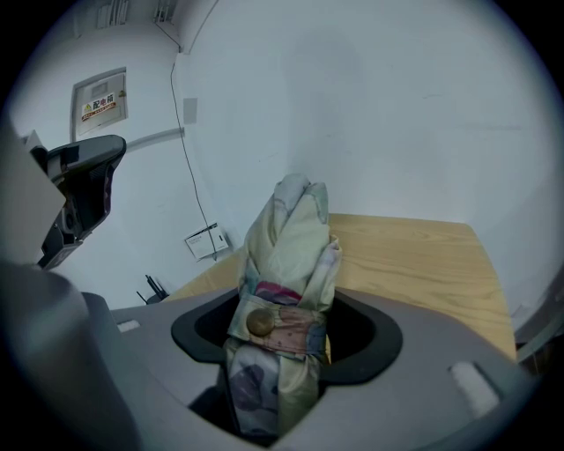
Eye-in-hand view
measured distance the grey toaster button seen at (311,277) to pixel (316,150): Not in frame.
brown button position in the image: (259,323)
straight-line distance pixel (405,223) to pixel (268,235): 36.0 cm.
